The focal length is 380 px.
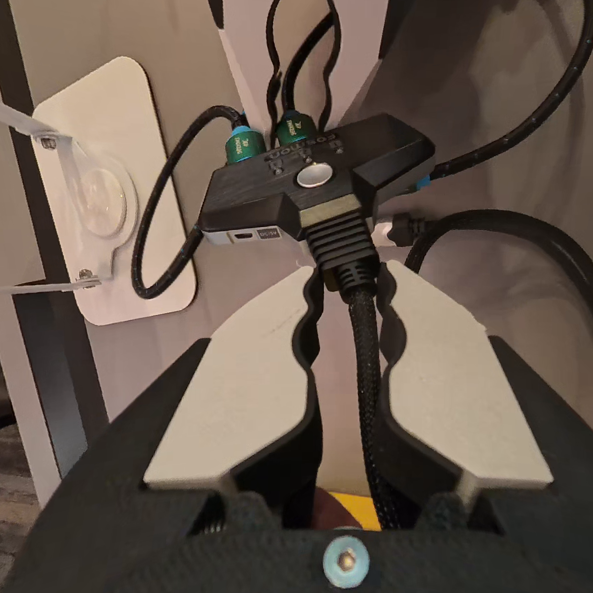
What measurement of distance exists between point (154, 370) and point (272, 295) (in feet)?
1.095

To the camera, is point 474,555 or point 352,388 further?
point 352,388

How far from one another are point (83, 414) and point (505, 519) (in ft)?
1.694

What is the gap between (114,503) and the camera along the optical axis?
6.3cm

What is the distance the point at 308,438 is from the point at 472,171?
221 millimetres

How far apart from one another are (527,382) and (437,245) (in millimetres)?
187

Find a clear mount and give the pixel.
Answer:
(104, 191)

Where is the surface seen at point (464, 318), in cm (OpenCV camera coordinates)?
(4.5, 0.6, 9.3)

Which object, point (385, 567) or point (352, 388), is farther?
point (352, 388)

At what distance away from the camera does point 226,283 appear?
34.3 cm

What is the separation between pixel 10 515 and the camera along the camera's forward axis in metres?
2.164

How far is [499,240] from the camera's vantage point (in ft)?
0.744

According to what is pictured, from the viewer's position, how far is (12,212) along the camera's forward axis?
1.569ft

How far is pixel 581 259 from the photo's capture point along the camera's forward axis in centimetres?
20.3

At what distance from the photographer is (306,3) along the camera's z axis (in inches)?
10.55

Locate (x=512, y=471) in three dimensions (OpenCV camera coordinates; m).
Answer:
(0.037, 0.030, 0.059)

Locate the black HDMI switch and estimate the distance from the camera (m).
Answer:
(318, 172), 0.147 m

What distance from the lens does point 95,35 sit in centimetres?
37.1
